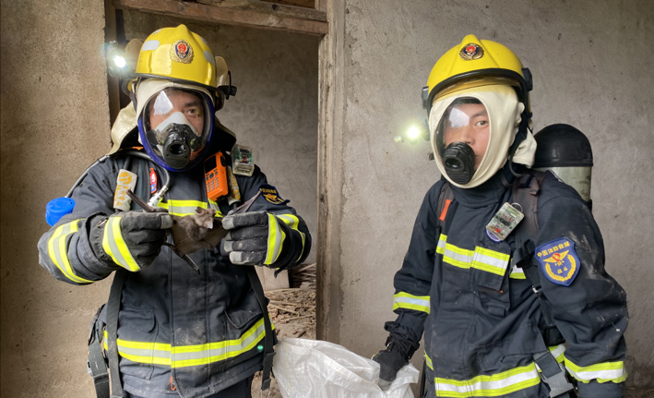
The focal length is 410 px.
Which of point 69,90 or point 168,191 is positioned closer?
point 168,191

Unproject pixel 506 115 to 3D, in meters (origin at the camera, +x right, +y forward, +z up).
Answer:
(0.77, 1.74, 0.36)

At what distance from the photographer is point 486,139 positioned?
1756 mm

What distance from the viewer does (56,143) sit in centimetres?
235

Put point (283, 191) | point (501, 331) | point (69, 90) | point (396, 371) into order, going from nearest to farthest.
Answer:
point (501, 331) < point (396, 371) < point (69, 90) < point (283, 191)

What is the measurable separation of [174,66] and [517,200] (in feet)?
5.01

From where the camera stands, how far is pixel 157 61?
1.69 m

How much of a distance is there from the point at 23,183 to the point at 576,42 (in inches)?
164

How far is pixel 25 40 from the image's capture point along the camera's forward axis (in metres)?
2.24

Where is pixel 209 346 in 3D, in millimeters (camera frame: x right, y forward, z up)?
(-469, 1621, -590)

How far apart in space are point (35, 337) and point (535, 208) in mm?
2826

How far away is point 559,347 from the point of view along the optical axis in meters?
1.67

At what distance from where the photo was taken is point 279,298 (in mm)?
6059

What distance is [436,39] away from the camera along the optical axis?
3.10 metres

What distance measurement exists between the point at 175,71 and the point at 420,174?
2.09m

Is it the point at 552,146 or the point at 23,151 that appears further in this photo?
the point at 23,151

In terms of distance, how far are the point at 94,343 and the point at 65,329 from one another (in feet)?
3.39

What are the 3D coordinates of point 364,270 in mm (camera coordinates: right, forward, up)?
(295, 3164, -555)

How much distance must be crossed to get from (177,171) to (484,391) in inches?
62.4

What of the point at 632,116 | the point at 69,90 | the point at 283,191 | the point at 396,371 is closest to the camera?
the point at 396,371

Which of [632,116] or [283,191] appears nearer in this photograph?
[632,116]

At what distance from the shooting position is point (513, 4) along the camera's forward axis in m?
3.23

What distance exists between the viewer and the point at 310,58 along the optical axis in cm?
720
